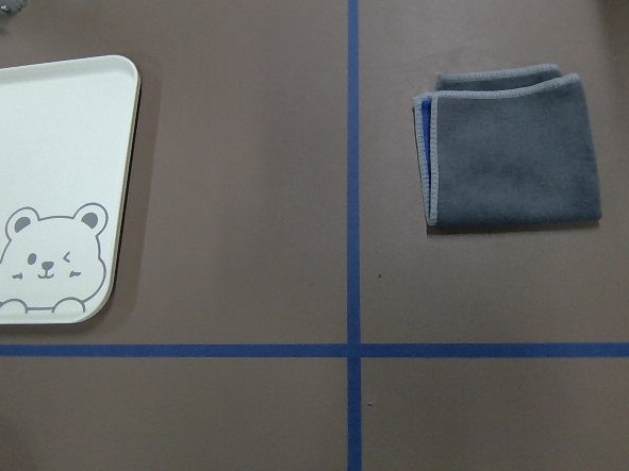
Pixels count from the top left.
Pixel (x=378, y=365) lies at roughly 0.364 meters from the camera.
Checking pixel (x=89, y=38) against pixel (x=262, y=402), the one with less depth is pixel (x=262, y=402).
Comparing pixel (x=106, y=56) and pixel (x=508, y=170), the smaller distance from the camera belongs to pixel (x=508, y=170).
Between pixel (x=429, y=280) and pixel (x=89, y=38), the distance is 0.426 meters.
